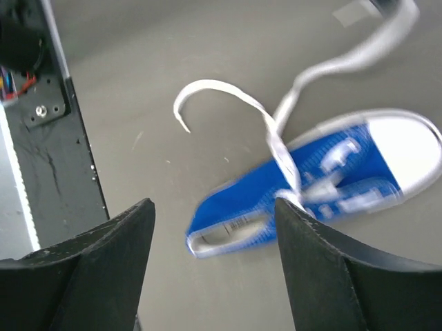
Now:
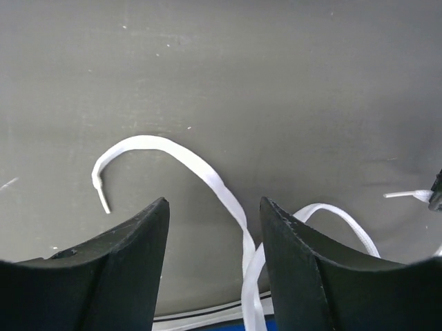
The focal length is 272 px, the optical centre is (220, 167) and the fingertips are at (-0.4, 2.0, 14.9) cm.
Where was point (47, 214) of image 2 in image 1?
[160, 144]
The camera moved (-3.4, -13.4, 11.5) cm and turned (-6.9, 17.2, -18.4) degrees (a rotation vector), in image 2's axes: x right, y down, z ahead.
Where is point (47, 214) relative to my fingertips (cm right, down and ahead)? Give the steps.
Match in image 1: (160, 144)
Lens distortion: small
Corrected for the turn = (160, 144) rotated by (6.9, -17.2, 18.4) degrees = (82, 71)
Parallax in y = 71 - 214 = -143 px
Pixels from centre = 71 - 167 = -96 px
Depth = (focal length * move down - pixels from centre * move ahead) / parallax = (272 * (-13.4) - (-96) * 11.5) / (-143) = (-3644.8 - (-1104)) / (-143) = -2540.8 / (-143) = 17.8 cm
Right of the camera: about -11.5 cm
Down from the camera: about 3.1 cm
From the fingertips = (right, down, depth) - fingertips = (-11.5, 3.1, 17.8) - (-0.4, 2.0, 14.9) = (-11.1, 1.1, 2.9) cm
Would closing now pinch that exact spot? no
